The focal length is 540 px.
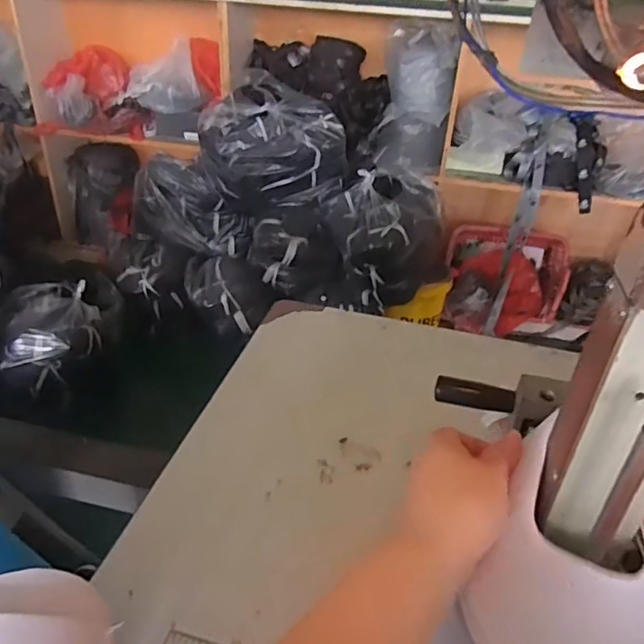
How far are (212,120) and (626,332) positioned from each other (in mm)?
1553

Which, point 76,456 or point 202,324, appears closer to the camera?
point 76,456

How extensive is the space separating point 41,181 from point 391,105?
135.0cm

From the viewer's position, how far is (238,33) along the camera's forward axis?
5.942 feet

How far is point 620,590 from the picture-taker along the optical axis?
0.295 meters

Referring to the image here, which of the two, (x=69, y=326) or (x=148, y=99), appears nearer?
(x=69, y=326)

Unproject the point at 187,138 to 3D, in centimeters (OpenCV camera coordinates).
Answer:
(-48.6, -66.1, 195.0)

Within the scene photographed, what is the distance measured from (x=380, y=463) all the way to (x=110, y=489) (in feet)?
2.692

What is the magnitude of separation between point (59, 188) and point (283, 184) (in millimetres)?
954

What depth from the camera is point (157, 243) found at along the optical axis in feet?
5.856

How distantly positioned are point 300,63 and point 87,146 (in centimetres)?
83.7

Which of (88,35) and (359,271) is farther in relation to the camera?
(88,35)

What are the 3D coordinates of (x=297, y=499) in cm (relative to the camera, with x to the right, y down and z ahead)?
(-2.4, 16.9, 51.8)

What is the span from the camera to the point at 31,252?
1985mm

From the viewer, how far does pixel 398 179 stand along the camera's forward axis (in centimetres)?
170.1

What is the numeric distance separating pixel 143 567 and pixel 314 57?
1764 mm

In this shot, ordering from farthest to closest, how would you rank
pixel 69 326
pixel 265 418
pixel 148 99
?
pixel 148 99
pixel 69 326
pixel 265 418

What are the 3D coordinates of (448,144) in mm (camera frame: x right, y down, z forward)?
(423, -592, 1807)

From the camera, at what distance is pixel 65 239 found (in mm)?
2134

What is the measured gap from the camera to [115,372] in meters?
1.537

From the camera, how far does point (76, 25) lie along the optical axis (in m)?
1.955

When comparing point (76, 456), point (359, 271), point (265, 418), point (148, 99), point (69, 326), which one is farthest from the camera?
point (148, 99)

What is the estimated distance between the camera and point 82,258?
2163 millimetres
